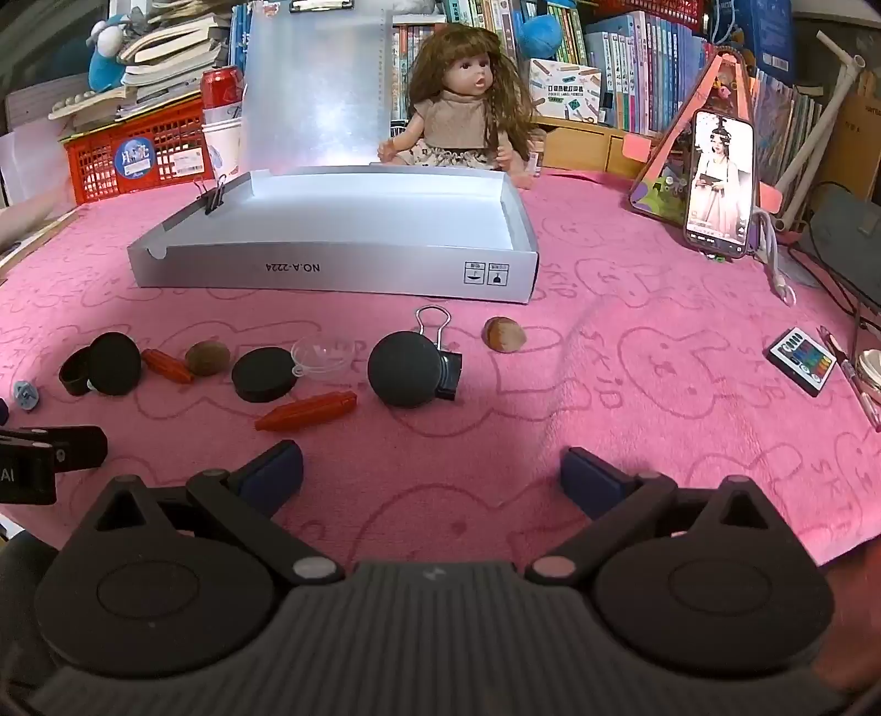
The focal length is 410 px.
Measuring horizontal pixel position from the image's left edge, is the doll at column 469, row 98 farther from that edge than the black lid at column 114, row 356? Yes.
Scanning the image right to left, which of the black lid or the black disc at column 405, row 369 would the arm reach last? The black lid.
